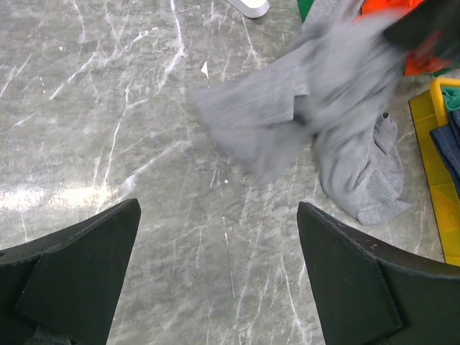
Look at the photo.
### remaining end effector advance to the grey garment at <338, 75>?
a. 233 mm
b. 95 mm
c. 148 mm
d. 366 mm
a

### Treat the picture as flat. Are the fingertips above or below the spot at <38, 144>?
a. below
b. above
a

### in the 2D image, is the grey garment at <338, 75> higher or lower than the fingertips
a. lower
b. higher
b

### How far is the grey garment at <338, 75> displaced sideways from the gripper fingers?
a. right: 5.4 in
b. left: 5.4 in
a

